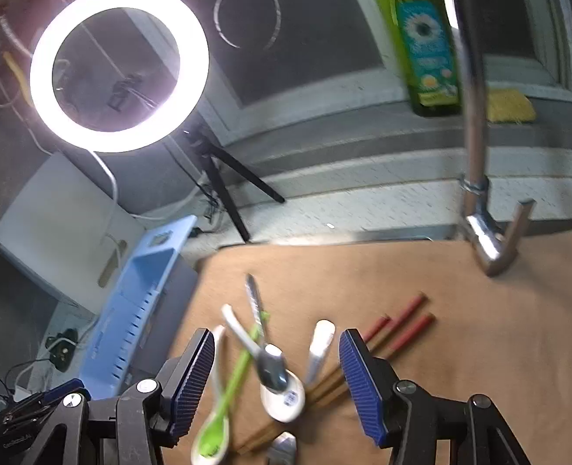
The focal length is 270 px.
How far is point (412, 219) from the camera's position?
0.35 meters

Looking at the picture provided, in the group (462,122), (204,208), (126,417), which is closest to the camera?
(126,417)

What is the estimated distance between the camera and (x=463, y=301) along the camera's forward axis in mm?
206

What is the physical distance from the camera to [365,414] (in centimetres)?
7.0

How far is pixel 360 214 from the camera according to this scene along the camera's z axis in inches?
15.60

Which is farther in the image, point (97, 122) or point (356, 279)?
point (97, 122)

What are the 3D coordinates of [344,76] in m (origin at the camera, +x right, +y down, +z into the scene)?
(0.107, -0.287, 0.424)

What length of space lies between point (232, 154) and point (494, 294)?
1.639 ft

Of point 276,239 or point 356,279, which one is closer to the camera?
point 356,279

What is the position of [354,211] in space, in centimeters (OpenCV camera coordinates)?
(10.4, -3.3, 40.4)

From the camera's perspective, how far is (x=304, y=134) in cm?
45.4

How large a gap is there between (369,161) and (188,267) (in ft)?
1.05

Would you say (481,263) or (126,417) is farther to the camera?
(481,263)

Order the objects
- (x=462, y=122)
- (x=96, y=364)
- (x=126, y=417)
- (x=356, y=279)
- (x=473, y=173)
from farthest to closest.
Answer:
(x=96, y=364)
(x=462, y=122)
(x=356, y=279)
(x=473, y=173)
(x=126, y=417)

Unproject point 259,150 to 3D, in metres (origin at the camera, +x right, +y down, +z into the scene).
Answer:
(-0.047, -0.153, 0.486)

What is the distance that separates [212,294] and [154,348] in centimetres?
11.3

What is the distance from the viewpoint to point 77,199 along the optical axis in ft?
1.73

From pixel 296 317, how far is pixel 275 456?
147 mm

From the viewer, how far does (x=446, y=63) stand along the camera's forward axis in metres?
0.27

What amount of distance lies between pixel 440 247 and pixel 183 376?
0.894ft

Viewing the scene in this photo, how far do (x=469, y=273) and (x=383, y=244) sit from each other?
0.335 ft

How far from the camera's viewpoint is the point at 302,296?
292mm

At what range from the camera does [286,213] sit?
0.47 metres
